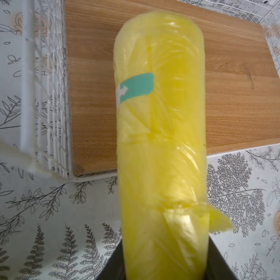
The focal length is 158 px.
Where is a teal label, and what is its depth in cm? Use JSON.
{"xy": [136, 87], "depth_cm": 7.7}
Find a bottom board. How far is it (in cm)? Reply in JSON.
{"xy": [239, 85], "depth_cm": 21.0}
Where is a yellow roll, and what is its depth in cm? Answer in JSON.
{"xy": [159, 121], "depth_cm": 7.1}
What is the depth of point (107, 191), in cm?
13.3
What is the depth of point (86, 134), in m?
0.127
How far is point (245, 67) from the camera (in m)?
0.223
